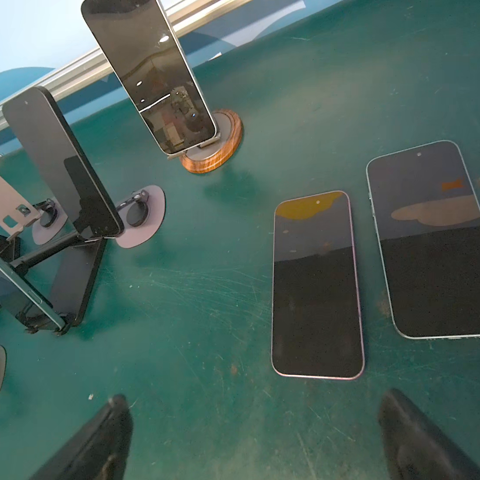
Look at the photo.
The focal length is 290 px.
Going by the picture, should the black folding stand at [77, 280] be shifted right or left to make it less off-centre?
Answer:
right
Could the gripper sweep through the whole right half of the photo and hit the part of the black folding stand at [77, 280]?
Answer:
no
